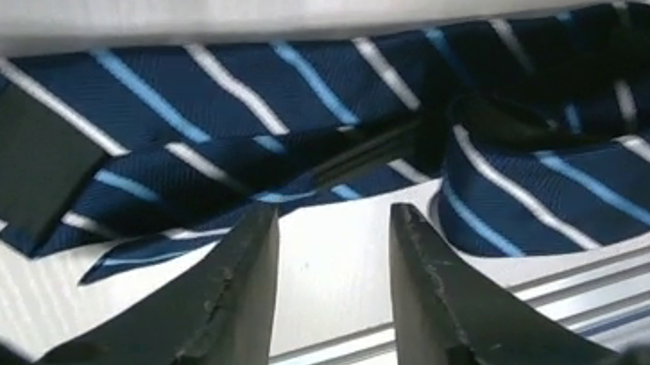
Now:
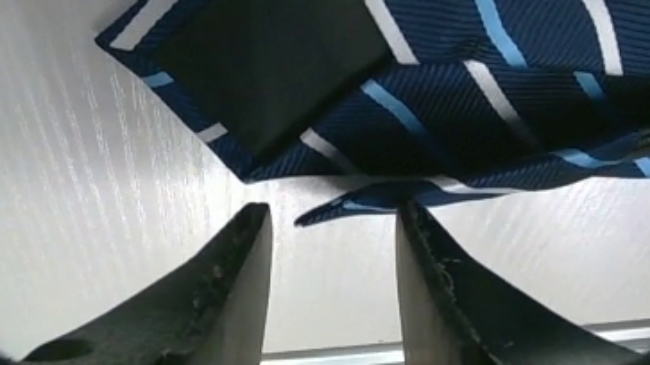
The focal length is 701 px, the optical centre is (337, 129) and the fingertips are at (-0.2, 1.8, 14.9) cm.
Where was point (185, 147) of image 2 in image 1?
out of view
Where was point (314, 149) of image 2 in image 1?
[75, 226]
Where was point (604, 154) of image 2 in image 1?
[291, 190]
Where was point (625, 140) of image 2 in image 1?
[304, 177]
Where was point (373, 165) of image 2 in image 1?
[128, 228]
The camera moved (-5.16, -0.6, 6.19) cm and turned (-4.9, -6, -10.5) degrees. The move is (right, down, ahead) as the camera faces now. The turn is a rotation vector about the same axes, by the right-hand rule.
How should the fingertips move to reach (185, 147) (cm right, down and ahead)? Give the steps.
In image 1: out of view, so can't triangulate
Depth by eye ≈ 14.9 cm
Right of the camera = (x - centre x) * depth / focal length = (185 - 337) * 14.9 / 701 = -3.2 cm
Down from the camera = (y - centre y) * depth / focal length = (147 - 129) * 14.9 / 701 = 0.4 cm
Offset = (right, down, depth) - fingertips = (-3.2, 0.4, 14.9) - (-0.2, 1.8, 14.9) = (-3.0, -1.4, 0.0) cm
Between the fingers? maybe
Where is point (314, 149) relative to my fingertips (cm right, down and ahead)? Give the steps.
In image 1: (75, 226)
Lens distortion: small
Corrected for the turn = (75, 226) rotated by (4.9, 6, 10.5) degrees = (149, 123)
Shift in x = 149 - 314 = -165 px
Pixels from centre = 149 - 337 = -188 px
Depth = (focal length * move right - pixels from centre * move ahead) / shift = (701 * (-5.16) - (-188) * 6.19) / (-165) = (-3617.16 - (-1163.72)) / (-165) = -2453.44 / (-165) = 14.9 cm
Right of the camera = (x - centre x) * depth / focal length = (314 - 337) * 14.9 / 701 = -0.5 cm
Down from the camera = (y - centre y) * depth / focal length = (149 - 129) * 14.9 / 701 = 0.4 cm
Offset = (right, down, depth) - fingertips = (-0.5, 0.4, 14.9) - (-0.2, 1.8, 14.9) = (-0.3, -1.4, 0.0) cm
Between the fingers? maybe
